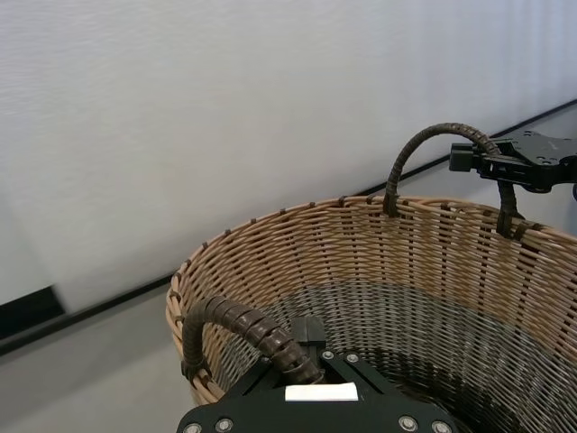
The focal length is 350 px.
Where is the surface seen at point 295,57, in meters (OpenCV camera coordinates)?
(0.018, -0.263, 0.571)

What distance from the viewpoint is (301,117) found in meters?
0.60

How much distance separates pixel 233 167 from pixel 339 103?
0.25 m

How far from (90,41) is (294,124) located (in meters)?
0.31

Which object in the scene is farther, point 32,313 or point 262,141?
point 262,141

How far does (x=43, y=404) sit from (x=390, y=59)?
0.81 m

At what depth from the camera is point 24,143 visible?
1.248 feet

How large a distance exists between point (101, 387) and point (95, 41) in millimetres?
451

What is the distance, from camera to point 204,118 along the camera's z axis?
499mm

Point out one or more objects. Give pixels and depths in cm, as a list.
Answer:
- pale wall (226, 134): 52.5 cm

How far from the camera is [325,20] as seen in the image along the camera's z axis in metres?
0.59

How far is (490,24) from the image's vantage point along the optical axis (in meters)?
0.85

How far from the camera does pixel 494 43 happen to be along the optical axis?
886 mm

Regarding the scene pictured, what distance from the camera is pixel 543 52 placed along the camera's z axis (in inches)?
41.04

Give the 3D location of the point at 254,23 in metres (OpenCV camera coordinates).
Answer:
(-0.044, -0.287, 0.515)

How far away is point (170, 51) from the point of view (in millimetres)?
453

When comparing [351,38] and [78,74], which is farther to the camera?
[351,38]

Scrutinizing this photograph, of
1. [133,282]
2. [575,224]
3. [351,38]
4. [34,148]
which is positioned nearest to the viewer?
[34,148]
